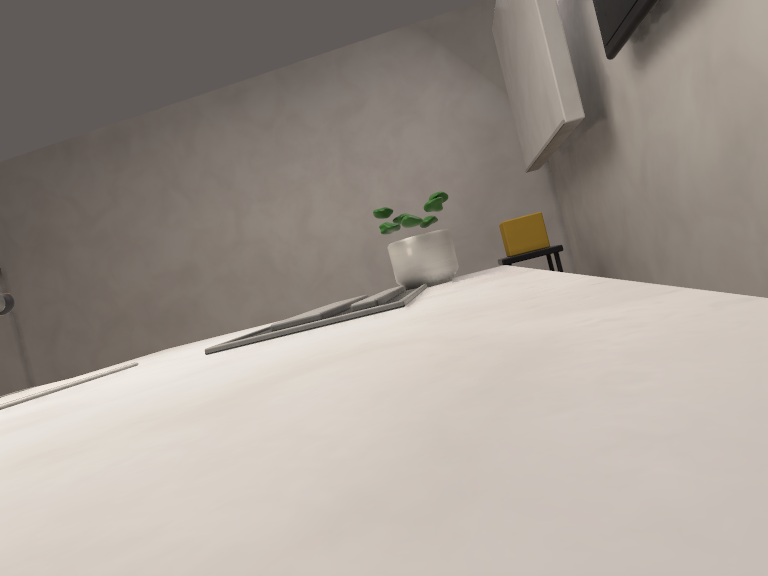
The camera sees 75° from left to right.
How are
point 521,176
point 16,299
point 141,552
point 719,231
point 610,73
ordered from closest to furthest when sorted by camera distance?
point 141,552 < point 719,231 < point 610,73 < point 521,176 < point 16,299

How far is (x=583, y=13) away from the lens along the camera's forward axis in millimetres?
2599

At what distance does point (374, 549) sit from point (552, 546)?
5.4 cm

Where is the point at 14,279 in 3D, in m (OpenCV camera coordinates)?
(-3.733, -0.086, 5.076)

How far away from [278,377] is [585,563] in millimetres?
491

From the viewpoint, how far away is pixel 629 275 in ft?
9.54

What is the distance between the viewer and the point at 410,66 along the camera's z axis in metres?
4.37

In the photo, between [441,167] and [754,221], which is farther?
[441,167]

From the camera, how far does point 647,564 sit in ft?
0.39

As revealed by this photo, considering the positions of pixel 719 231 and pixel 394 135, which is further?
pixel 394 135

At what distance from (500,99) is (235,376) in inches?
163.28

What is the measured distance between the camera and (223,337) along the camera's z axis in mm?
2337

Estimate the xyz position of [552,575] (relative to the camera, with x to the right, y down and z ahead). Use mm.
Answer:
(41, 71, 124)

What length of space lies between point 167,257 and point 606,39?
13.537ft

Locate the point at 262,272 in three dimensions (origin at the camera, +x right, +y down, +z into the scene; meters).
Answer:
(-1.131, -0.144, 4.679)

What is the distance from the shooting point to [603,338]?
363 mm

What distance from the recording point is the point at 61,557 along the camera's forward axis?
0.21 metres

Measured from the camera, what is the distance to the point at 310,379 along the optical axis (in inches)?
20.13

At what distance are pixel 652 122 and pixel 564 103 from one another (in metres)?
0.50

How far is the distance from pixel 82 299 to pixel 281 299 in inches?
80.95

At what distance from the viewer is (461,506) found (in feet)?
0.56

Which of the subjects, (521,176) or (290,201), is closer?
(521,176)

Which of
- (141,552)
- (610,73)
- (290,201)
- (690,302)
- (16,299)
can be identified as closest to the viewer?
(141,552)
